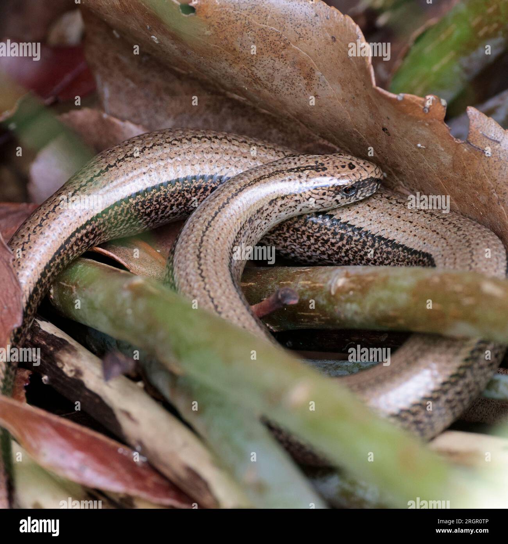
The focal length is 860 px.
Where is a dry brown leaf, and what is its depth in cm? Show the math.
Pixel: (176, 96)
Edges: (87, 59), (332, 150)
Size in pixels = √((332 - 87)² + (150 - 59)²) = 261 px
Physical size ≈ 7.6 cm
Distance = focal length · physical size / size in pixels = 860 · 7.6 / 261 = 25.0 cm
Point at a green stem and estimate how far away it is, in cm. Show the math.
Pixel: (255, 379)
Edges: (63, 272), (467, 497)
Size in pixels = √((467 - 63)² + (497 - 272)²) = 462 px
Physical size ≈ 8.6 cm
Distance = focal length · physical size / size in pixels = 860 · 8.6 / 462 = 16.0 cm
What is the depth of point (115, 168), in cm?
23.5
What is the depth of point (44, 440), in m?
0.176
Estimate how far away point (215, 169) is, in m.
0.243
